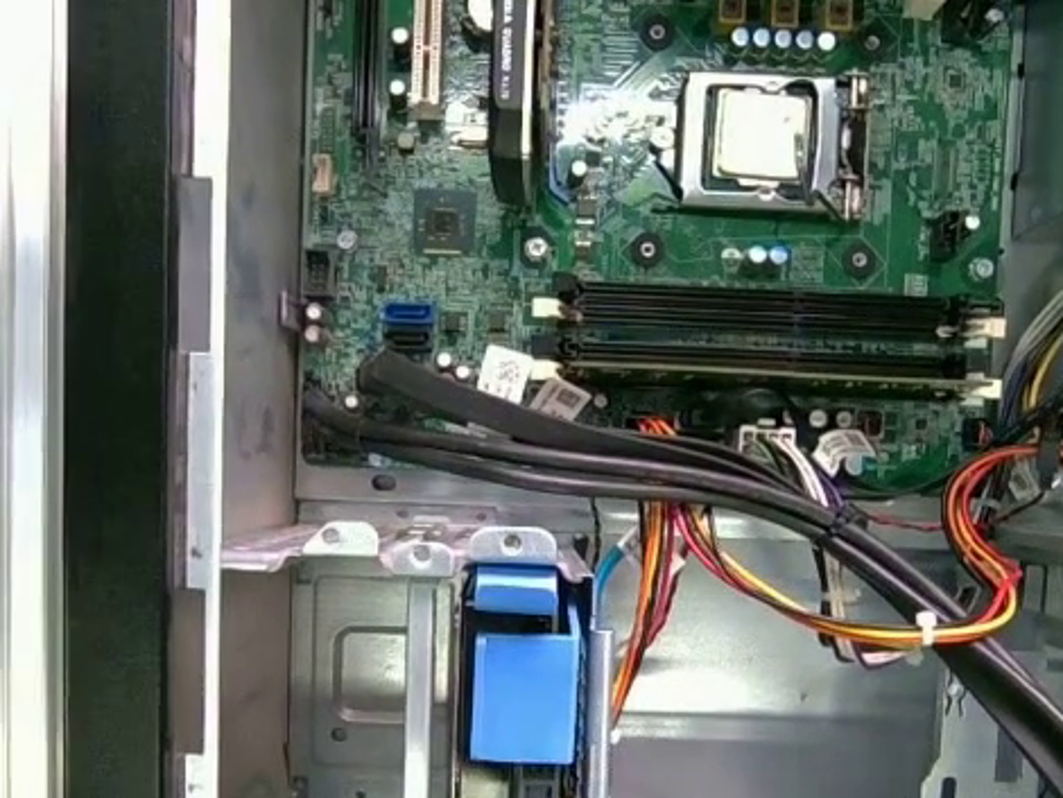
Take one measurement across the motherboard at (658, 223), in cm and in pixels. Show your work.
Actual size ≈ 24.4 cm
Edge pixels: (307, 211), (1001, 236)
Size in pixels = sqrt((1001 - 307)^2 + (236 - 211)^2) = 694 px
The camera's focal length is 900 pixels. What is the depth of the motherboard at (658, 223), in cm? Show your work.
Depth = focal length * actual size / size in pixels = 900 * 24.4 / 694 = 31.6 cm
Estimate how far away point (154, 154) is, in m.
0.157
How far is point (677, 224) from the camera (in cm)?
31.2
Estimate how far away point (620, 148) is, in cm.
31.0
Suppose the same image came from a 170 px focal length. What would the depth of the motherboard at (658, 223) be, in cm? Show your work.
Depth = focal length * actual size / size in pixels = 170 * 24.4 / 694 = 6.0 cm
